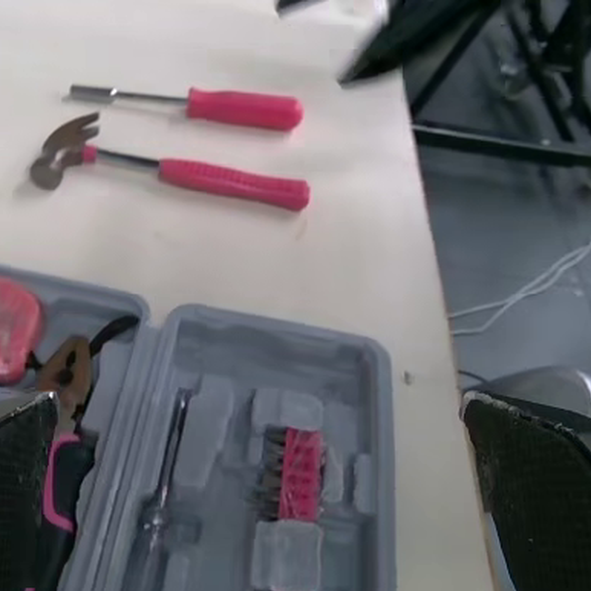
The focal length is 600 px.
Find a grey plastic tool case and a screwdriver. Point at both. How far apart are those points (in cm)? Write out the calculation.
Grey plastic tool case: pixel (256, 374), depth ≈ 30.7 cm
Screwdriver: pixel (235, 107), depth ≈ 44.9 cm
Offset in the image plane ≈ 19.7 cm
Depth offset = 44.9 - 30.7 = 14.2 cm
Distance = sqrt(offset in the image plane^2 + depth offset^2) = sqrt(19.7^2 + 14.2^2) = 24.3 cm
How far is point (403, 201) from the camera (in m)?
0.427
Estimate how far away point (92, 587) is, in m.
0.233
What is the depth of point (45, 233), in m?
0.363
